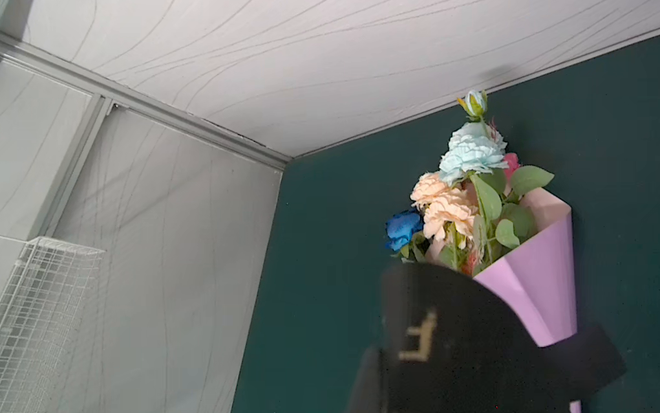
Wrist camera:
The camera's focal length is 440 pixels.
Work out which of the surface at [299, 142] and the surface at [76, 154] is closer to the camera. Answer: the surface at [76, 154]
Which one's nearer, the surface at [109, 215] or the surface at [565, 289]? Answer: the surface at [565, 289]
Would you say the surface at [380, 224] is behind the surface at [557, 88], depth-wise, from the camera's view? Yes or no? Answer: yes
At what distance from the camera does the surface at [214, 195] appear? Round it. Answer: 0.98 m
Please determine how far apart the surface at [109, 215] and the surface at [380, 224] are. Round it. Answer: 0.50 m
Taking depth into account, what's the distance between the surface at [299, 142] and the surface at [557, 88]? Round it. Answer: 0.56 m
